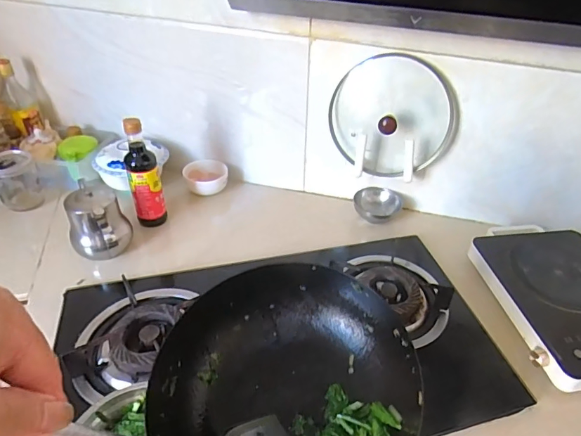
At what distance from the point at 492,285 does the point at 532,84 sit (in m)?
0.418

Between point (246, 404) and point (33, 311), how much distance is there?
504mm

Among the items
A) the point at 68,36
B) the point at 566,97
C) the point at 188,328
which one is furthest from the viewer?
the point at 68,36

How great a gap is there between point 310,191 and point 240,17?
1.457 ft

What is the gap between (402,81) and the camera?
88.3 centimetres

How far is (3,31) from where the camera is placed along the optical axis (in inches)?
42.09

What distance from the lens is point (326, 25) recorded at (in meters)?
0.853

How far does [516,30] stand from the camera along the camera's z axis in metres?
0.763

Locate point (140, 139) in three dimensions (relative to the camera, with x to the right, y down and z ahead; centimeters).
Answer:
(-29.9, -15.8, 87.3)

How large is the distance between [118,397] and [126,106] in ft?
2.473

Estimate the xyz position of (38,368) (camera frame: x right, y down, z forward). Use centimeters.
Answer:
(-12.3, 7.4, 21.7)

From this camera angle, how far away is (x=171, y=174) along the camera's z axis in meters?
1.122

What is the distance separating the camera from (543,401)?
2.082 ft

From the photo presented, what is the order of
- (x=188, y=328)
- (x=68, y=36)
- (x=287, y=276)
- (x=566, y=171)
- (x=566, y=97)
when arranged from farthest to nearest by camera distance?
(x=68, y=36), (x=566, y=171), (x=566, y=97), (x=287, y=276), (x=188, y=328)

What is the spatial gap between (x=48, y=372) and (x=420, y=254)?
32.63 inches

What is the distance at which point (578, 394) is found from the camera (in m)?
0.639

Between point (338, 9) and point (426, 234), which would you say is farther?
point (426, 234)

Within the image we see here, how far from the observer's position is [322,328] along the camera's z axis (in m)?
0.518

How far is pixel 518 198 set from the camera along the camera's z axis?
963 mm

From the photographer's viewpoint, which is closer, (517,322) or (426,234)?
(517,322)

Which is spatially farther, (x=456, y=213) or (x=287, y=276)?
(x=456, y=213)

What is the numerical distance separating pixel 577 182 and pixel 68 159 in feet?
3.931

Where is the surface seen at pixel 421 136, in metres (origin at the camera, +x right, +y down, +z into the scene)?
(0.299, -0.184, 0.923)
